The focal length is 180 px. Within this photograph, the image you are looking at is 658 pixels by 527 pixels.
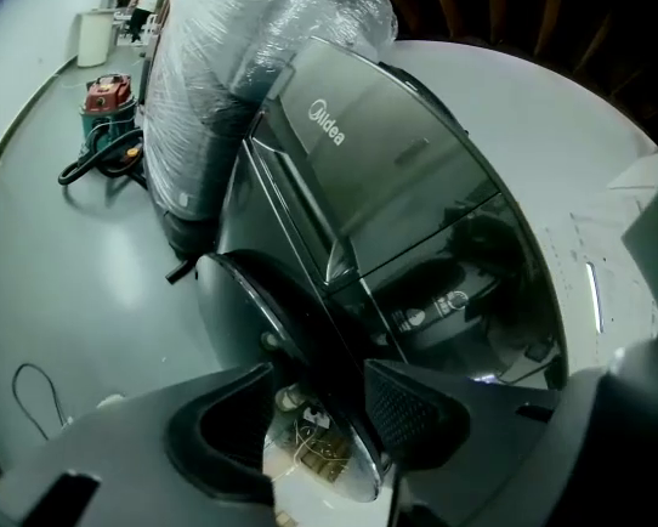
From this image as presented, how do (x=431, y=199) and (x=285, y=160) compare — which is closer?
(x=431, y=199)

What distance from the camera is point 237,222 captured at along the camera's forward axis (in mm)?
231

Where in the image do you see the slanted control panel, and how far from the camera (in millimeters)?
[401,174], 95 millimeters

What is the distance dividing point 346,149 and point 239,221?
17.2 centimetres

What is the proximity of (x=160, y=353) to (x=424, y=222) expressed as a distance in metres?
0.877

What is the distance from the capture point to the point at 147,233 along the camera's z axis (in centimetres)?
63.6

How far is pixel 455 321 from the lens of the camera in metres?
0.089

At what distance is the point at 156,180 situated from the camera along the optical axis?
18.47 inches

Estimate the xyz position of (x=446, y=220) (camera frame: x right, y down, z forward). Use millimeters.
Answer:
(60, -23, 86)

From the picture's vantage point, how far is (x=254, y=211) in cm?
19.5

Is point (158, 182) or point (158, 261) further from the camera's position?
point (158, 261)

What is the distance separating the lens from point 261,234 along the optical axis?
0.192 meters

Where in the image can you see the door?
(289,322)

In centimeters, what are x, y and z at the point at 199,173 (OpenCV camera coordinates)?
(-36.8, -27.0, 43.5)

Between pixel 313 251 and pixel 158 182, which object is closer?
pixel 313 251

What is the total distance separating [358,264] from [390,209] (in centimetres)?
4.0

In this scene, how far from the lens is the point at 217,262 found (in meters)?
0.206

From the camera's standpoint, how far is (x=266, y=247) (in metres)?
0.190

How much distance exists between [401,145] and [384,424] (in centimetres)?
14.4
